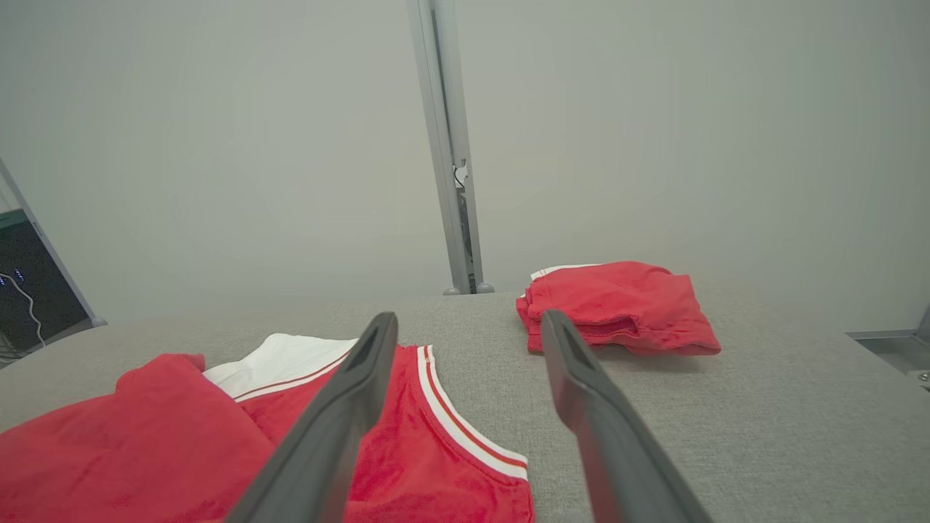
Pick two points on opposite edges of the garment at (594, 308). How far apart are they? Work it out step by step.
Physical span ≈ 15.7 cm
Edge pixels: (516, 308), (700, 308)
Apparent span = 700 − 516 = 184 px
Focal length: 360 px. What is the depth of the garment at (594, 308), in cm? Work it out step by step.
Depth = focal length × physical span ÷ apparent span = 360 × 15.7 ÷ 184 = 30.7 cm
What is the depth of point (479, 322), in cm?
40.5
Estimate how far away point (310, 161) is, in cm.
71.0
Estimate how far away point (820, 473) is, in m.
0.201
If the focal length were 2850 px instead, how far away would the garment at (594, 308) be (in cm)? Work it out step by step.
Depth = focal length × physical span ÷ apparent span = 2850 × 15.7 ÷ 184 = 243.2 cm
